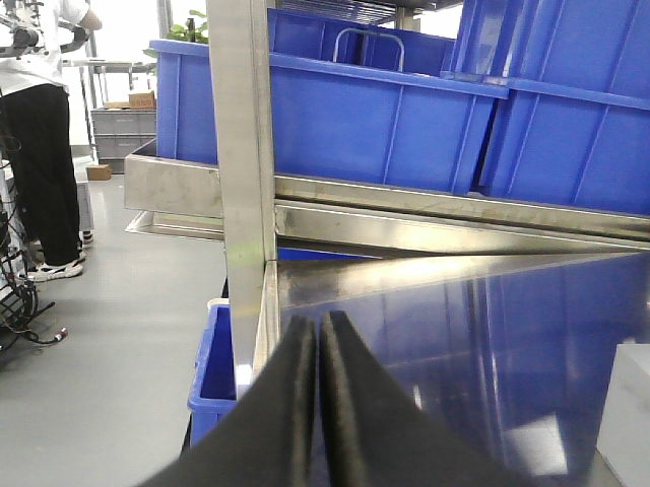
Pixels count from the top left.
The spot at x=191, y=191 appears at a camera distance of 0.66 meters.
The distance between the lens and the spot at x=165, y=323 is 2.02 meters.
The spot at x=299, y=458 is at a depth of 0.07 meters.
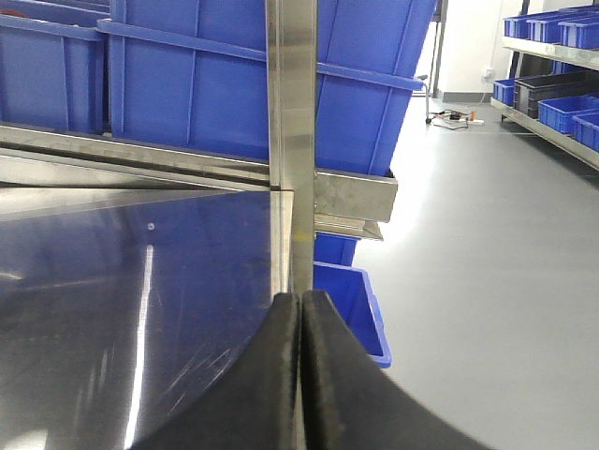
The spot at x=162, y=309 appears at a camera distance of 0.40 meters.
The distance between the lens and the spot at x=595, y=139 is 2.84 meters.
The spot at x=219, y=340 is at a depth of 0.36 meters.
